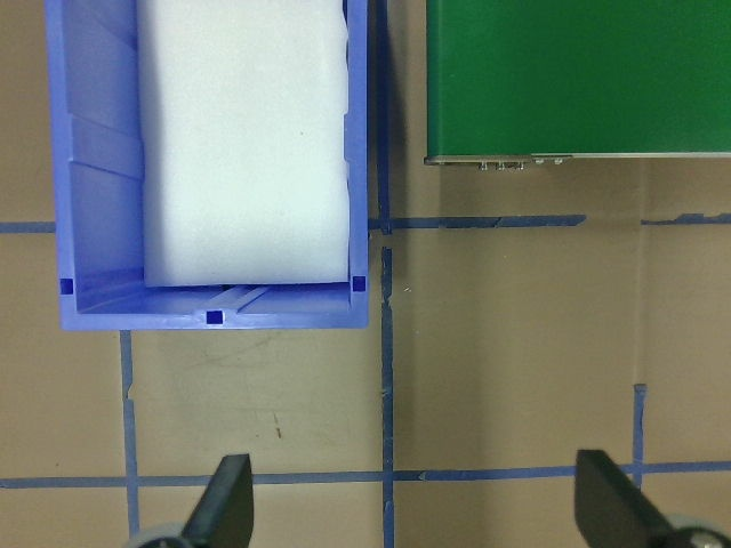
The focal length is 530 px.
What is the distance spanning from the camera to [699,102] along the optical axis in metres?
0.40

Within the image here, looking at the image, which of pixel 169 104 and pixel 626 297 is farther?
pixel 626 297

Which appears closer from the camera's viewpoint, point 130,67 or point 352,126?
point 352,126

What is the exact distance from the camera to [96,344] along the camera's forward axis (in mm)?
482

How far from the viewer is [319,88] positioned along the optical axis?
43.7 cm

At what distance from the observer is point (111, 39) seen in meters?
0.39

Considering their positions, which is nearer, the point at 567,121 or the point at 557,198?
the point at 567,121

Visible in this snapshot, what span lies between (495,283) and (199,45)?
32.5 cm

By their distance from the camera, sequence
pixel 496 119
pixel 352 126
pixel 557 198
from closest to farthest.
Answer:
pixel 352 126, pixel 496 119, pixel 557 198

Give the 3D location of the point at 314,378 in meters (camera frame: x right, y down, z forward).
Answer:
(-0.051, 0.096, 0.487)

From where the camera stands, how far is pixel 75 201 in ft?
1.13

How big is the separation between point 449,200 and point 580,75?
0.469 feet

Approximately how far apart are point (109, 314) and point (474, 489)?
35.6 centimetres

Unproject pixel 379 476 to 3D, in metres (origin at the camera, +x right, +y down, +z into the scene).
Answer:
(0.009, 0.190, 0.496)

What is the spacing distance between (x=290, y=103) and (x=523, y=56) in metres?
0.19

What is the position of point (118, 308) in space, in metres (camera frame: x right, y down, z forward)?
(-0.174, 0.024, 0.365)

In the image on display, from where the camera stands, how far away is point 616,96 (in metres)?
0.40

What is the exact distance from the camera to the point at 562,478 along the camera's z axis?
49.8cm

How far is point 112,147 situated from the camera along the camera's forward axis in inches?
15.31

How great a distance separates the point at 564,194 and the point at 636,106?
0.316 feet

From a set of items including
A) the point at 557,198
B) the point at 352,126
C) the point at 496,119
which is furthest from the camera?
the point at 557,198

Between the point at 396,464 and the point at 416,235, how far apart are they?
21.4 centimetres

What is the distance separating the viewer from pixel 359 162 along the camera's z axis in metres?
0.34
